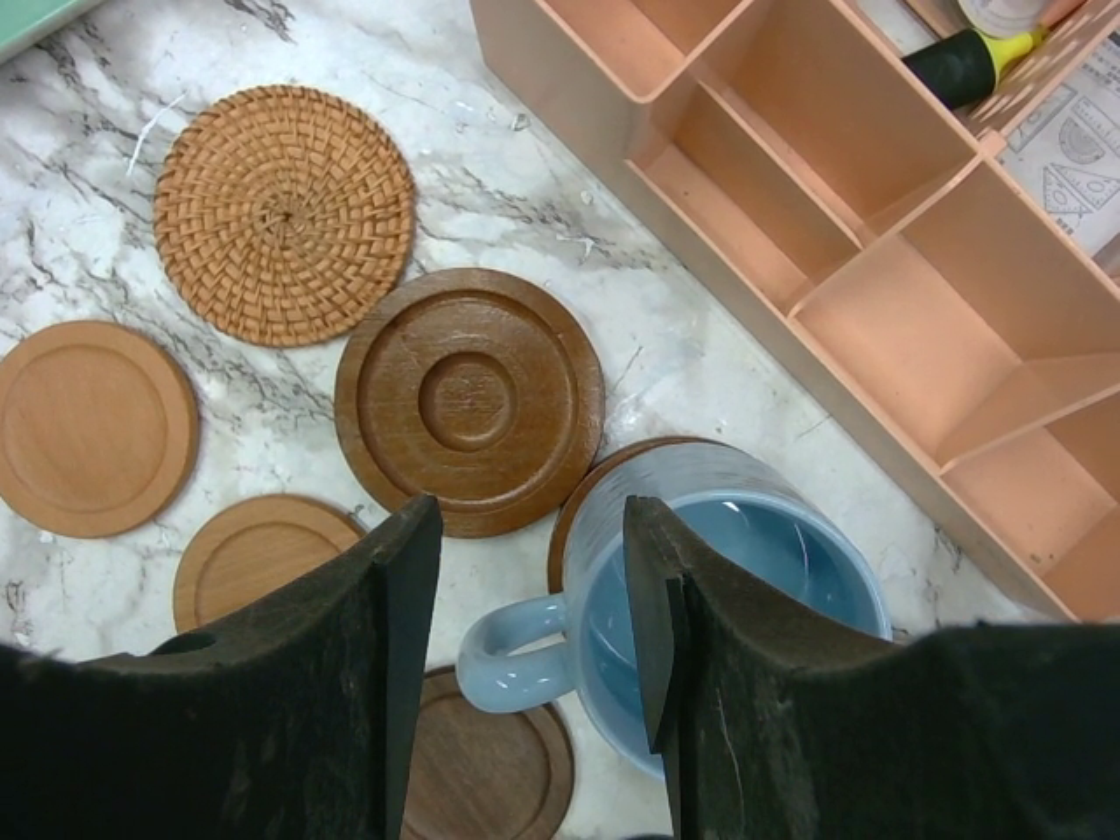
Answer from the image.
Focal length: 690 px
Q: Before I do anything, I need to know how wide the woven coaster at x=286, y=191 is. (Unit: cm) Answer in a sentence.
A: The span of the woven coaster at x=286, y=191 from edge to edge is 10.5 centimeters.
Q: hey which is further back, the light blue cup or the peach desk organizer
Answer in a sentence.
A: Seen from the camera, of the light blue cup and the peach desk organizer the further one is the peach desk organizer.
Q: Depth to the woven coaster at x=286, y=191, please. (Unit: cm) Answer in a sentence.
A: In camera coordinates, the woven coaster at x=286, y=191 has a depth of 28.1 centimeters.
